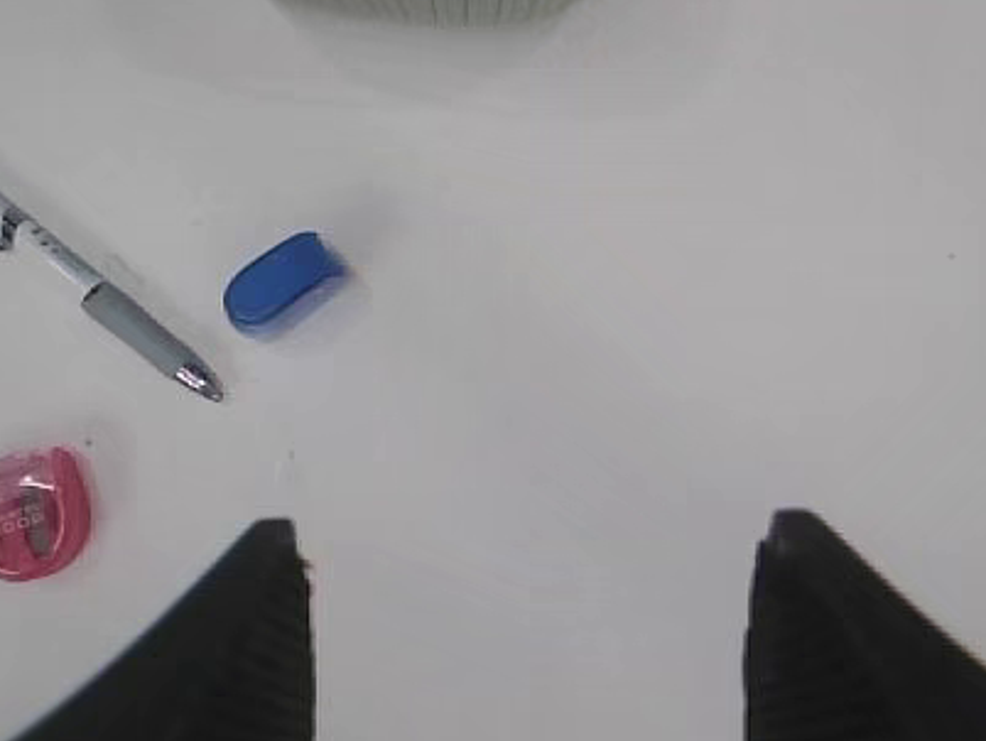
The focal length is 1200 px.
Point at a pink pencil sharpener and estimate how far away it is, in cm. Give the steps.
Location: (25, 516)
Opposite edges: (9, 458), (42, 574)
Size in the image = sqrt((42 - 9)^2 + (574 - 458)^2) = 121 px
Real size ≈ 4.0 cm
Distance = focal length * real size / size in the image = 1200 * 4.0 / 121 = 39.7 cm
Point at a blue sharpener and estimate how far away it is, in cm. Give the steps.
Location: (298, 263)
Opposite edges: (231, 321), (325, 246)
Size in the image = sqrt((325 - 231)^2 + (321 - 246)^2) = 120 px
Real size ≈ 3.9 cm
Distance = focal length * real size / size in the image = 1200 * 3.9 / 120 = 39.0 cm
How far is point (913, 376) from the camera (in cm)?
42.3
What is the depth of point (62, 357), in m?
0.413
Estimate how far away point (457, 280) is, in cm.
42.2
